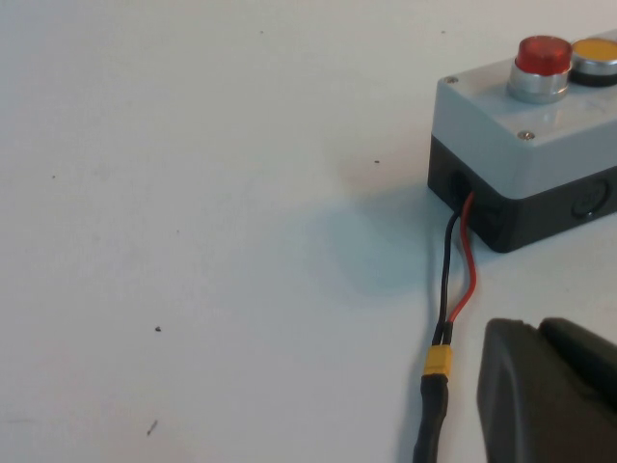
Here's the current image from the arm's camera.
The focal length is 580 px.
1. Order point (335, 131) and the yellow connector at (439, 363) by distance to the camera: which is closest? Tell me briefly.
Closer: the yellow connector at (439, 363)
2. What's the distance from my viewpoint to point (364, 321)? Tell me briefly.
Roughly 0.269 m from the viewpoint.
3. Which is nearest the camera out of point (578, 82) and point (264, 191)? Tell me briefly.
point (578, 82)
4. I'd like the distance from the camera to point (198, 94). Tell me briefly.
Depth: 0.448 m.
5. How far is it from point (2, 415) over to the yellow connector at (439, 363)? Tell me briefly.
Close to 0.185 m.
